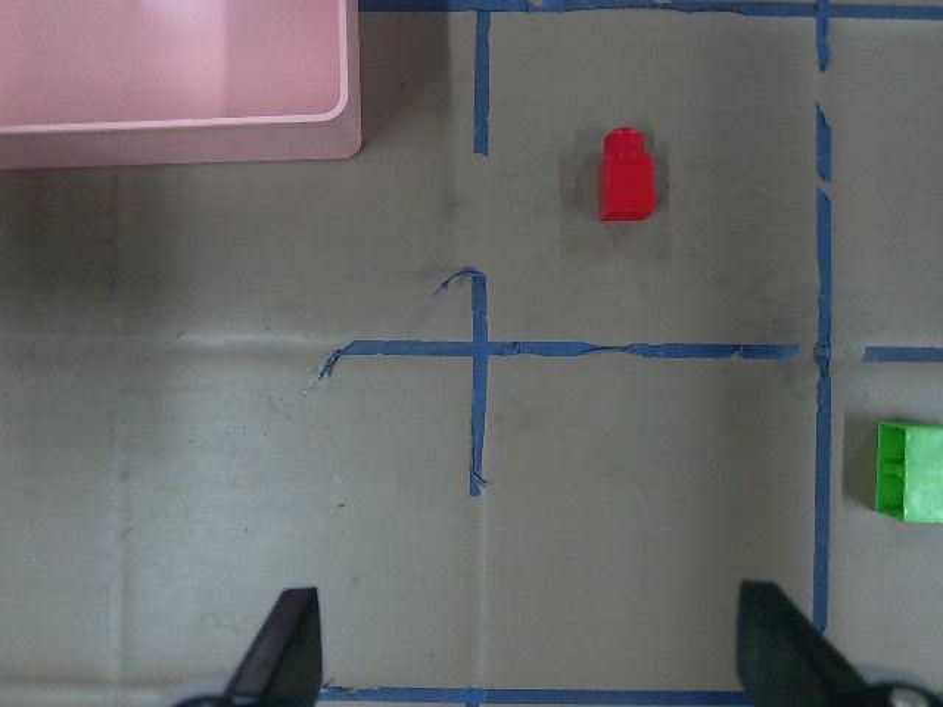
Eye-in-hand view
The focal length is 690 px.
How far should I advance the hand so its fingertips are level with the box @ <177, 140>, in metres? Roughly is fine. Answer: 0.26 metres.
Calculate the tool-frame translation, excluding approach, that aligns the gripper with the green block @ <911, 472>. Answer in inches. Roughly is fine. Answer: To line the gripper up with the green block @ <911, 472> in its own frame, it should move 11 inches to the right and 2 inches down.
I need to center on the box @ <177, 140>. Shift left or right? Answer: Should be left.
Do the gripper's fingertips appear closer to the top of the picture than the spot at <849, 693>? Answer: Yes.
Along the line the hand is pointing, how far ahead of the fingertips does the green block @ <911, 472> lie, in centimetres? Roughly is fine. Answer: 28 centimetres more.
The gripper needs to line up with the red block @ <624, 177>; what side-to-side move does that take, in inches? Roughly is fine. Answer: Best guess: 3 inches to the right.
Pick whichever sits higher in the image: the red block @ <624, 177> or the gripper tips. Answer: In the image, the red block @ <624, 177> appears higher than the gripper tips.
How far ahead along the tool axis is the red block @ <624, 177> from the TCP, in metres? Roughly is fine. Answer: 0.30 metres from the fingertips.
